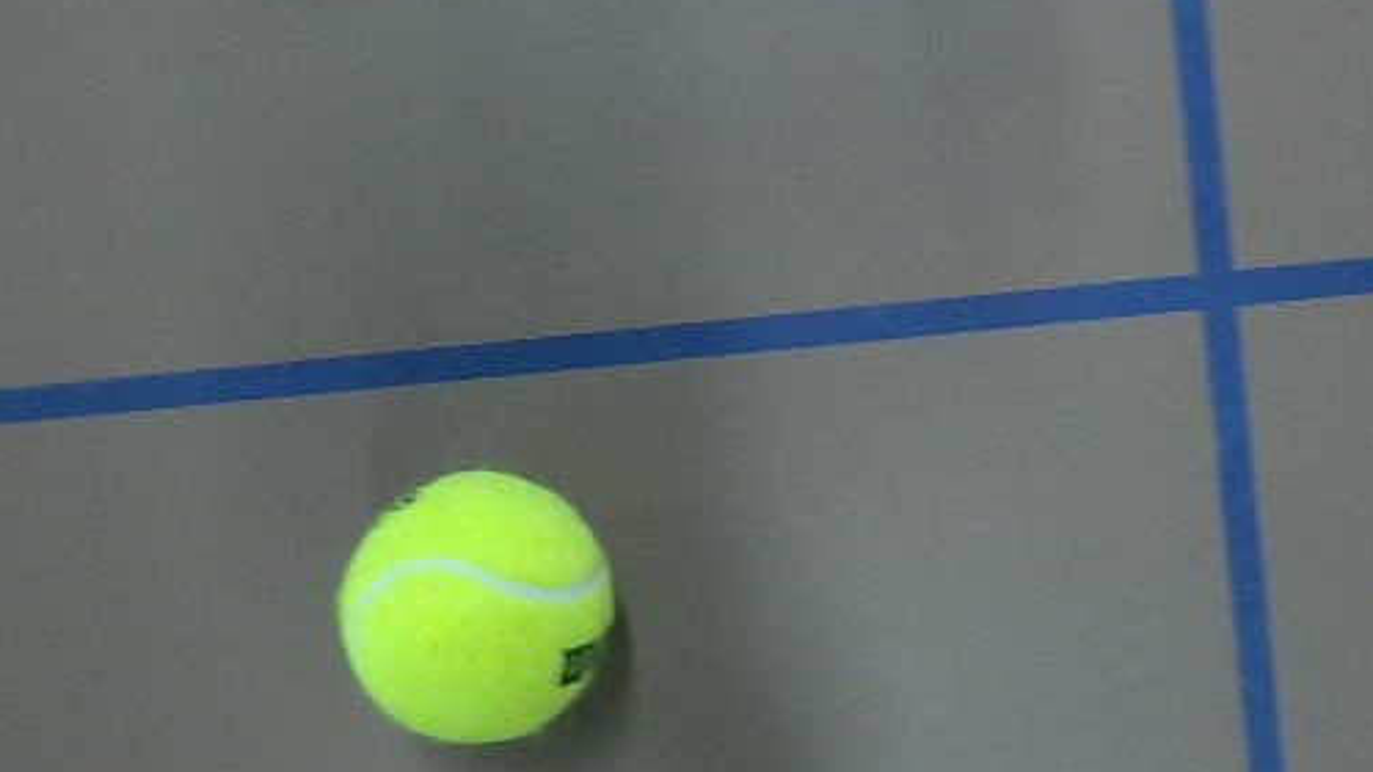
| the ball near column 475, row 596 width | 7 centimetres |
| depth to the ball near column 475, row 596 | 30 centimetres |
